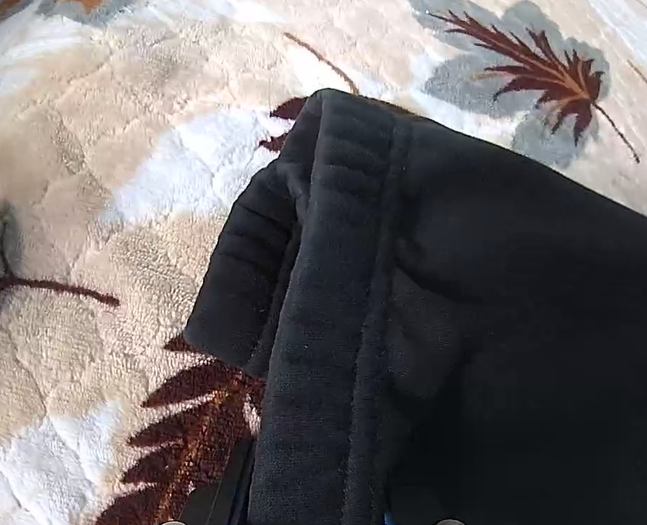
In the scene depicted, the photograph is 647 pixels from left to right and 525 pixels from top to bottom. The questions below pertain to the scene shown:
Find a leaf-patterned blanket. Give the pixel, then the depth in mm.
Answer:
(33, 152), 127 mm

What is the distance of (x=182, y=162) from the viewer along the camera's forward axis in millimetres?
138

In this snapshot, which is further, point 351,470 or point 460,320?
point 460,320

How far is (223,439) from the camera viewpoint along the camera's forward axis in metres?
0.116

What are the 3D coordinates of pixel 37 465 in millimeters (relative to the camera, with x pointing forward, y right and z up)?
(99, -86, -57)

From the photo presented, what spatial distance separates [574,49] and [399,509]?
285 mm

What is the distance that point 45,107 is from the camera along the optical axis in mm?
131

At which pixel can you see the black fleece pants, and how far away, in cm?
(500,308), 13.2 cm

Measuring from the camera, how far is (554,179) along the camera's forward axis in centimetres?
15.1

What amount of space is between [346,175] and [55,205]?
94 millimetres

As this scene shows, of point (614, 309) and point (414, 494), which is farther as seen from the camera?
point (614, 309)

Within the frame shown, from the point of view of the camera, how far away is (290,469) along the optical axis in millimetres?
87

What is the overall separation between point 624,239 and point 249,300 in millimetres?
161

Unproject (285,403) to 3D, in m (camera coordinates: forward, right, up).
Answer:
(0.094, -0.009, -0.032)

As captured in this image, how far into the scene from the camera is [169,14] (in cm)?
15.5

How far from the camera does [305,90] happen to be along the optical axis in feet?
0.521

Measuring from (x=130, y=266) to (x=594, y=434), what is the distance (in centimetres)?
17.9

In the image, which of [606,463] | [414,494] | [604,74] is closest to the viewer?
[414,494]

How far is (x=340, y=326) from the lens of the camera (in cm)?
10.3
